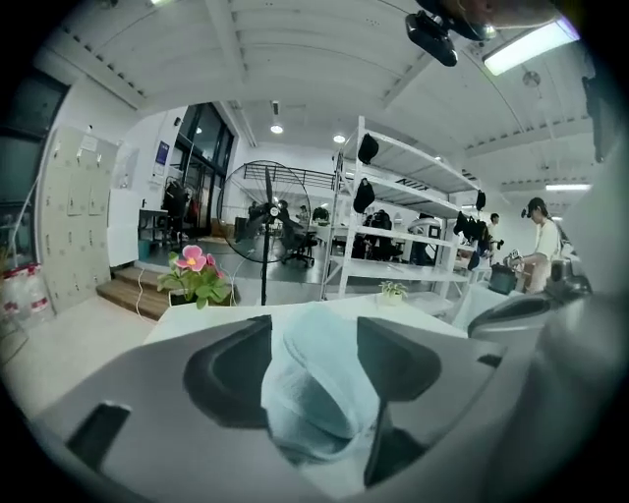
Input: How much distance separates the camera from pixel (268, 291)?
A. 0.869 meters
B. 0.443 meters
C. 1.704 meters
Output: C. 1.704 meters
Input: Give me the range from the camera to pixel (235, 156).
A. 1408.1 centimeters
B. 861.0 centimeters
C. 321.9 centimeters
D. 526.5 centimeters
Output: D. 526.5 centimeters
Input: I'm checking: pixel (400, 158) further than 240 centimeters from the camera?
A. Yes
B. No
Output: B. No
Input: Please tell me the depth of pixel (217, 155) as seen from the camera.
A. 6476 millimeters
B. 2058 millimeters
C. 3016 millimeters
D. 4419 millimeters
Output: D. 4419 millimeters
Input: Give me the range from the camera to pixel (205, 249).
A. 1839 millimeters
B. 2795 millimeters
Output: B. 2795 millimeters
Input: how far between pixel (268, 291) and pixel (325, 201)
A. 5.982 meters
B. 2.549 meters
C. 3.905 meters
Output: A. 5.982 meters
